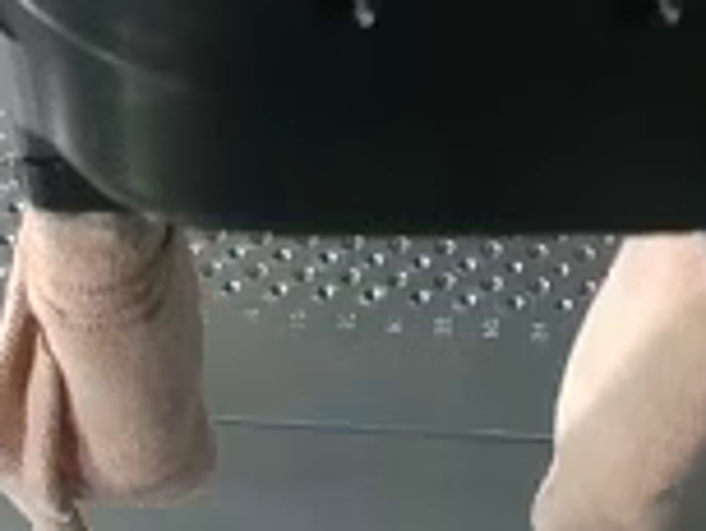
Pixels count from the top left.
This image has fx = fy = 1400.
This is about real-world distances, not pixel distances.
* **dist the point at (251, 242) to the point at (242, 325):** 2.0 inches
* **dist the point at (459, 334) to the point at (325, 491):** 3.8 inches
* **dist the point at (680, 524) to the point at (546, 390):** 3.0 inches
